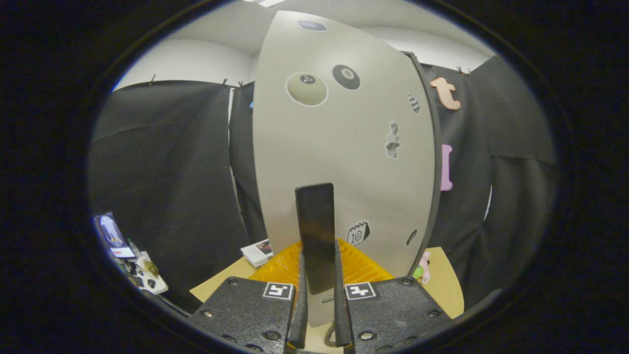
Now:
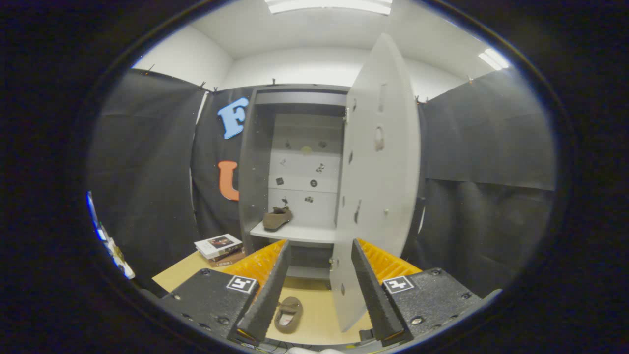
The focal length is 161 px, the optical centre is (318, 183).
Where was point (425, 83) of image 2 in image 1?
[460, 54]
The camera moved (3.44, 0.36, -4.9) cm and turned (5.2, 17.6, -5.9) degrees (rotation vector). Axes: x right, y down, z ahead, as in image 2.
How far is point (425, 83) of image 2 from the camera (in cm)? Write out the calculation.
Match in image 1: (460, 54)
Lens distortion: too large to triangulate
Depth ≈ 25.8 cm
